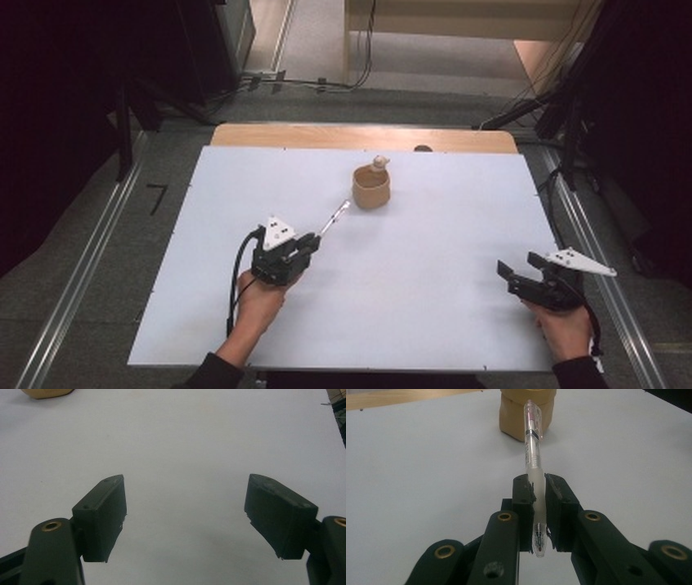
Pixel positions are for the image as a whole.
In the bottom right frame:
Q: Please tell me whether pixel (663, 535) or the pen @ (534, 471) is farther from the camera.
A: Pixel (663, 535)
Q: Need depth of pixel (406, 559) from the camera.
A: 14.6 centimeters
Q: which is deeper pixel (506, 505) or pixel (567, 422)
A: Pixel (567, 422)
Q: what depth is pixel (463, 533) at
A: 16.6 centimeters
